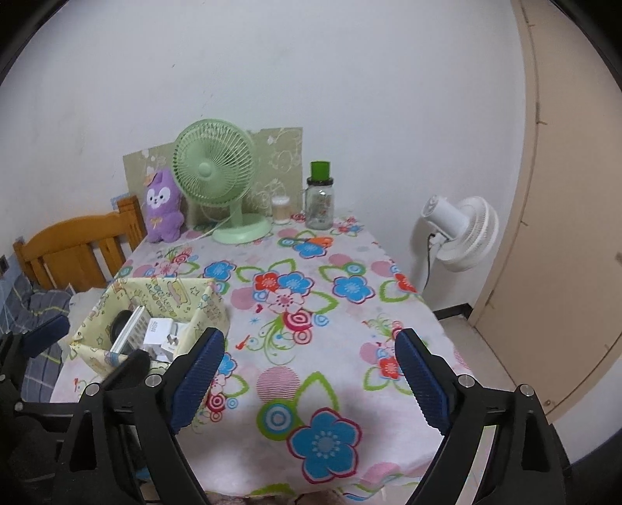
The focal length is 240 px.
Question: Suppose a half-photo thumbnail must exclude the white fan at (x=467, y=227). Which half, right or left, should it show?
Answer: left

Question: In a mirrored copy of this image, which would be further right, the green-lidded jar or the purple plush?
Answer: the purple plush

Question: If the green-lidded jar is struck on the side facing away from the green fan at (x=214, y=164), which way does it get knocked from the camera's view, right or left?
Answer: left

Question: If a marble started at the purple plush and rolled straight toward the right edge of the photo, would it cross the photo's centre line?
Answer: yes

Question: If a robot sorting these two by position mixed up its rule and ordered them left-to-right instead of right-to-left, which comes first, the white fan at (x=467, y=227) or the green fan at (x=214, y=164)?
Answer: the green fan

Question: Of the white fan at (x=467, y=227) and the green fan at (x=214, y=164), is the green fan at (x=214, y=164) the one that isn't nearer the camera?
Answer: no

